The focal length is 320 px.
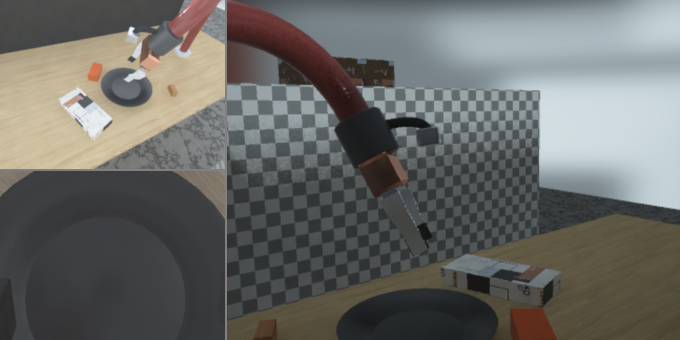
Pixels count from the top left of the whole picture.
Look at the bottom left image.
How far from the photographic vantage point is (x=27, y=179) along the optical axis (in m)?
0.225

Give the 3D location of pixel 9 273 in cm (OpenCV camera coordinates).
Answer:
(-7.4, 1.3, 22.9)

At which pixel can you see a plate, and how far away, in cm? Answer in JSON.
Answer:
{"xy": [106, 276], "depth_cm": 24.8}

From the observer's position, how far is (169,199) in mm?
251

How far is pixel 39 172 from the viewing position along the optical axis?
22.7 centimetres

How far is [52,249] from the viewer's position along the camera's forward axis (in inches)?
9.50

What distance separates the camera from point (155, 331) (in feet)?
0.831

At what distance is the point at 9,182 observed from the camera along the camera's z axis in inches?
9.51

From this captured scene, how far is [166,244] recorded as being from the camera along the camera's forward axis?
259 millimetres

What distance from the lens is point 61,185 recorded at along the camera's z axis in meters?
0.235
